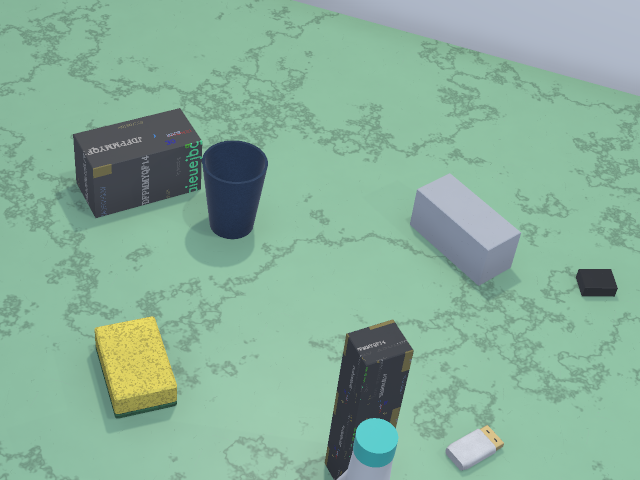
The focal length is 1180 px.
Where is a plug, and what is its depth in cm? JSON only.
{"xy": [474, 447], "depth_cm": 109.2}
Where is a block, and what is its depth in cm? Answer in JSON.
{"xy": [596, 282], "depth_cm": 125.5}
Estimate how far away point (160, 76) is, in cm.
146.1
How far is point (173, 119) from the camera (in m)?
1.292
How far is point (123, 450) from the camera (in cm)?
106.7
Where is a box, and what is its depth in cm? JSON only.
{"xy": [367, 387], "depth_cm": 94.9}
